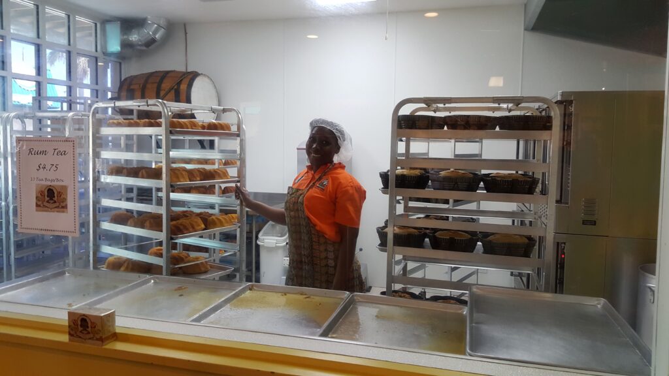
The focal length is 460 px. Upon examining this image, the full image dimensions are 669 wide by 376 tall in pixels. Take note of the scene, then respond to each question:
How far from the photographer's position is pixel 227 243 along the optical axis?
2.21m

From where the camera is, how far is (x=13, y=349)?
1195mm

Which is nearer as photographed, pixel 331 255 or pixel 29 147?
pixel 29 147

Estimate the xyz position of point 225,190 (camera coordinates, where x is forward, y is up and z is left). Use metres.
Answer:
(2.20, -0.01, 0.52)

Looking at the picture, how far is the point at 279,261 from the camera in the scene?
203cm

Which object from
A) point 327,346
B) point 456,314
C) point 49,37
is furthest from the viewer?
point 49,37

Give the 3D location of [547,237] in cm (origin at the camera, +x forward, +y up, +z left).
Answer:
(177, -19, -82)

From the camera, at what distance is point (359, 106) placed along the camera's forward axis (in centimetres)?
193

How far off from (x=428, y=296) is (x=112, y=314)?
139 cm

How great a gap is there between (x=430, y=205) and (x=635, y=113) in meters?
0.96

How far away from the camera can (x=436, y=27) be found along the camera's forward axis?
1741 millimetres

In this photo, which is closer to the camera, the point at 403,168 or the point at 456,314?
the point at 456,314

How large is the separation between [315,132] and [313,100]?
5.4 inches

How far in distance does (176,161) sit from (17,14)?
2.93 feet

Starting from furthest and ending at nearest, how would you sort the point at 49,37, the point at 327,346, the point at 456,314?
the point at 49,37, the point at 456,314, the point at 327,346

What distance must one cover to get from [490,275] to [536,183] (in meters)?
0.47

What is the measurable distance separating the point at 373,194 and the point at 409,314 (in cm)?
72

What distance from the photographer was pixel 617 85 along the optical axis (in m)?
1.49

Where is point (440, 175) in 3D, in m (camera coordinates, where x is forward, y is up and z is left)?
(1.96, 0.05, -0.45)

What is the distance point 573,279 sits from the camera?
1622 mm

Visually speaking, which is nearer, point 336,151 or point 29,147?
point 29,147

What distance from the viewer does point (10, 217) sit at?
73.1 inches

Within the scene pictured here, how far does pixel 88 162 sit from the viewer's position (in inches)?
75.1
